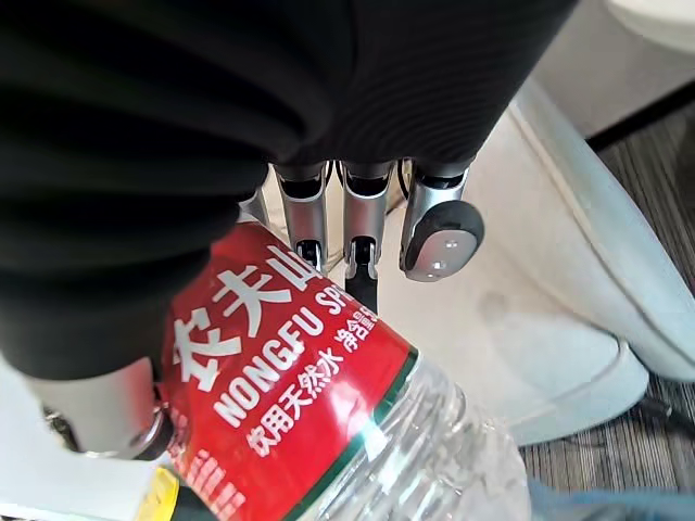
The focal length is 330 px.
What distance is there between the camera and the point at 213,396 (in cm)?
7.9

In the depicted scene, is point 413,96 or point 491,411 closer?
point 413,96

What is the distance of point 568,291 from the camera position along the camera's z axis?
0.295 metres

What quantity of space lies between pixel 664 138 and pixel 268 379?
921 millimetres

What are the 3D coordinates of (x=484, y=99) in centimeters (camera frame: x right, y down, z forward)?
(2.8, -3.4, 6.3)

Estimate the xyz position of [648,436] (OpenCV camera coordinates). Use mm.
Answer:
(463, 241, 479)

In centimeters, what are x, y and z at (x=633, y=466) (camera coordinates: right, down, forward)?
(44.1, 28.5, 48.0)

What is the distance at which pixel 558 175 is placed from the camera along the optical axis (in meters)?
0.294

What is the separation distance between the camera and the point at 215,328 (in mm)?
83

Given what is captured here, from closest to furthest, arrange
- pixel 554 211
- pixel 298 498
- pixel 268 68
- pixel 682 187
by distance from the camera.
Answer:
pixel 268 68 → pixel 298 498 → pixel 554 211 → pixel 682 187

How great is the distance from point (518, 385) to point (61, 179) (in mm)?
406

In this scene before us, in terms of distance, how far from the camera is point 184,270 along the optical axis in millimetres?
61

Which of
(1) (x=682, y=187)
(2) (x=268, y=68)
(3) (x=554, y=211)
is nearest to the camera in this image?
(2) (x=268, y=68)

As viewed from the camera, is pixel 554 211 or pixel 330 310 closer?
pixel 330 310

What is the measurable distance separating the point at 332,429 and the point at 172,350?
0.145 feet

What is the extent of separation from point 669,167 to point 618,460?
0.541 meters

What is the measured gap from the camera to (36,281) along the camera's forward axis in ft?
0.158

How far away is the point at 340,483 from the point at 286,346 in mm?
33

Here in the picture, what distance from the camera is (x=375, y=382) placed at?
0.268ft

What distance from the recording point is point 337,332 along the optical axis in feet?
0.284

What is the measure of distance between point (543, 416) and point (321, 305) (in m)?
0.390

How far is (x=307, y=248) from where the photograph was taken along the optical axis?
14.5 centimetres

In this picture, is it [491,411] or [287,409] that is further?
[491,411]
